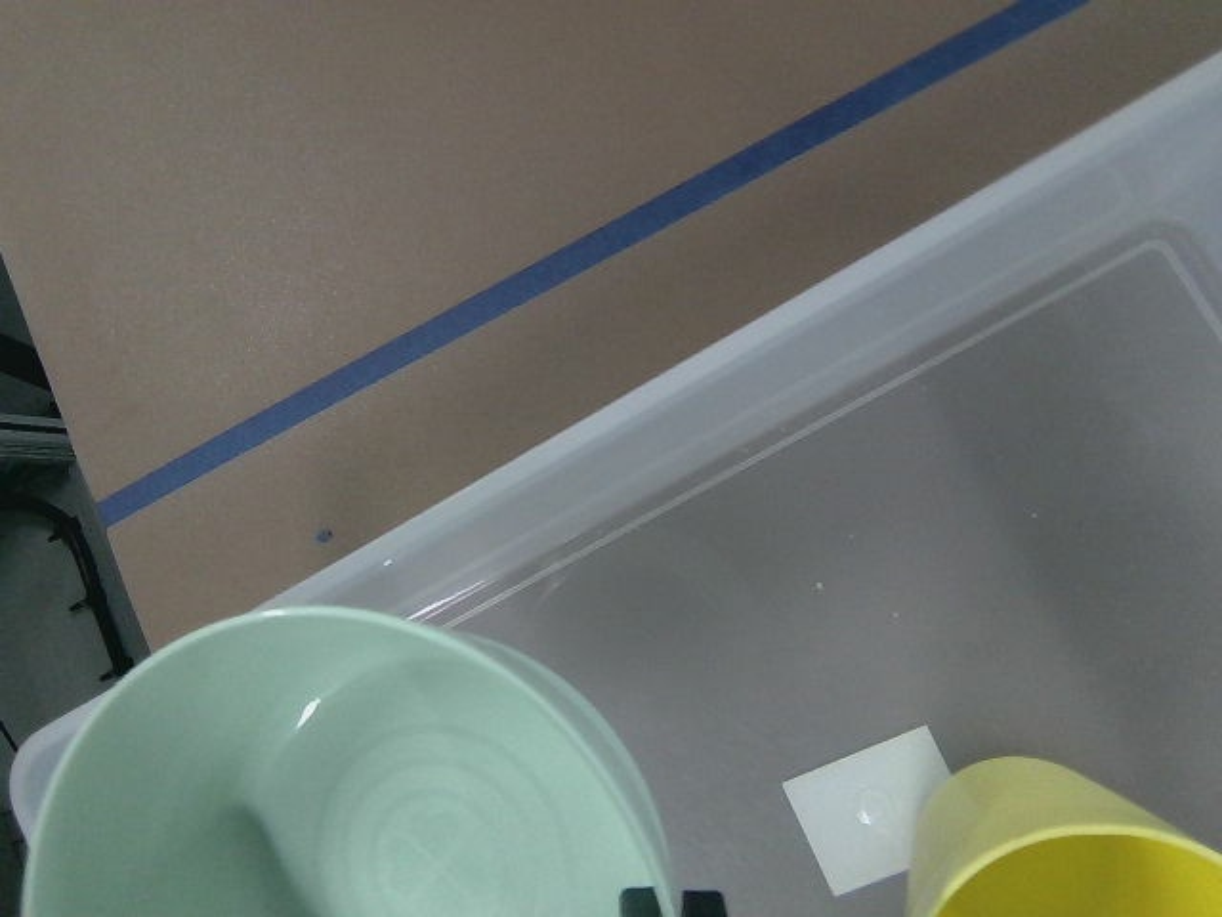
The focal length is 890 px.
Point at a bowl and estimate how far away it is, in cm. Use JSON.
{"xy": [323, 795], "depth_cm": 20.6}
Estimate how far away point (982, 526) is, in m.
0.253
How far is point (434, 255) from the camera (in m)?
0.294
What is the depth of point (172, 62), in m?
0.319
